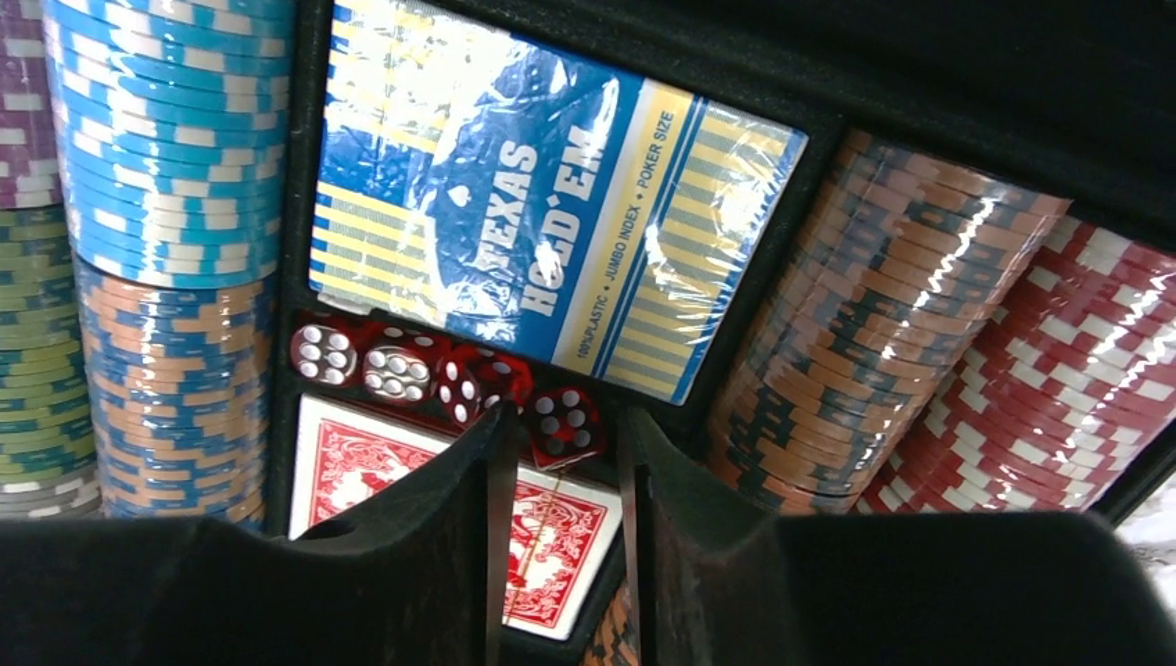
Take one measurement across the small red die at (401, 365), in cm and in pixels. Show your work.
Actual size ≈ 1.7 cm
Opposite edges: (365, 356), (436, 374)
Size in pixels = √((436 − 365)² + (374 − 356)²) = 73 px
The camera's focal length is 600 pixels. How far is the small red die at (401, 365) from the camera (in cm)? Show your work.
Distance = focal length × actual size ÷ size in pixels = 600 × 1.7 ÷ 73 = 14.0 cm
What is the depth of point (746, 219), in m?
0.12
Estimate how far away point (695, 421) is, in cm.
14.4
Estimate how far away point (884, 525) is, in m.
0.03
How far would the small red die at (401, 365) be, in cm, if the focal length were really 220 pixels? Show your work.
Distance = focal length × actual size ÷ size in pixels = 220 × 1.7 ÷ 73 = 5.1 cm
